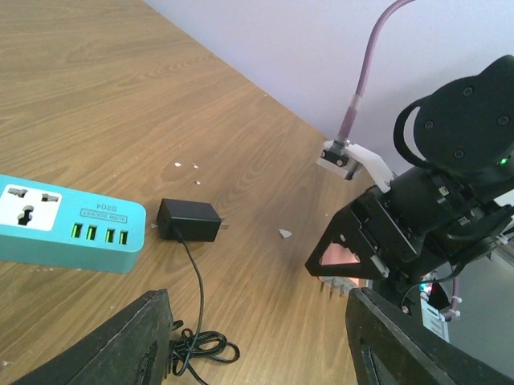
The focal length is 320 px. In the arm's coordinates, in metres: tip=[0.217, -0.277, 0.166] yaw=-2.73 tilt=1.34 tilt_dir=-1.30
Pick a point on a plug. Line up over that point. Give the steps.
Plug: at (195, 220)
Where the gripper would land: below the image
Offset right in the image ~ 0.006 m
Offset up in the image ~ 0.145 m
Image right, in the arm's axes = (cos(yaw), sin(yaw)) = (cos(-2.73), sin(-2.73)) = (-0.916, -0.400)
Image up, in the arm's axes = (-sin(yaw), cos(yaw)) = (0.400, -0.916)
Move = offset right * image right + offset up * image up = 0.006 * (-0.916, -0.400) + 0.145 * (0.400, -0.916) = (0.053, -0.135) m
Goal = tip + move = (0.217, -0.277) + (0.053, -0.135) = (0.270, -0.412) m
Distance to move = sqrt(0.053**2 + (-0.135)**2) = 0.145 m
Lined up to begin with (within 0.02 m)? 0.145 >= 0.02, so no
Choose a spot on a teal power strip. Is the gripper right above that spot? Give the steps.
Teal power strip: at (52, 224)
Where the gripper would land: below the image
Offset right in the image ~ -0.088 m
Offset up in the image ~ 0.097 m
Image right, in the arm's axes = (cos(yaw), sin(yaw)) = (cos(-2.73), sin(-2.73)) = (-0.916, -0.400)
Image up, in the arm's axes = (-sin(yaw), cos(yaw)) = (0.400, -0.916)
Move = offset right * image right + offset up * image up = -0.088 * (-0.916, -0.400) + 0.097 * (0.400, -0.916) = (0.119, -0.054) m
Goal = tip + move = (0.217, -0.277) + (0.119, -0.054) = (0.336, -0.331) m
Distance to move = sqrt(0.119**2 + (-0.054)**2) = 0.131 m
Lined up (within 0.02 m)? 0.131 >= 0.02, so no
